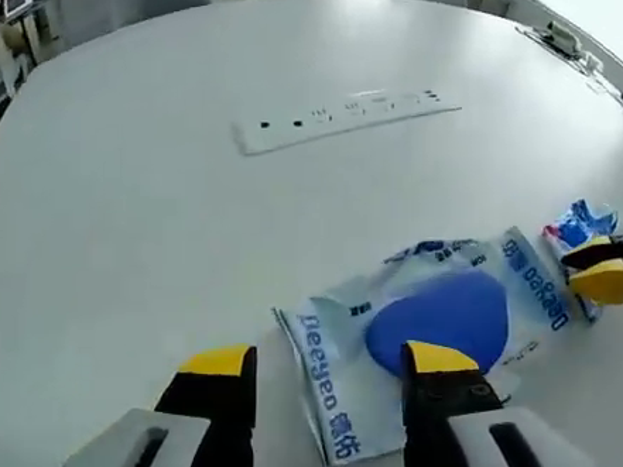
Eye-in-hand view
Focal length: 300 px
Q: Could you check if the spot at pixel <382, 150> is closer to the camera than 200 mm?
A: No.
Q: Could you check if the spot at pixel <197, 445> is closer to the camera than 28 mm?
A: No.
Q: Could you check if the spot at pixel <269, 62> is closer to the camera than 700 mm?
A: Yes.
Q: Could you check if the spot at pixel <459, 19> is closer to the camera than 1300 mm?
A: Yes.
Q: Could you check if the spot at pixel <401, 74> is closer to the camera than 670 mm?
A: Yes.
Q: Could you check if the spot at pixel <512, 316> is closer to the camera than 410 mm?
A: Yes.
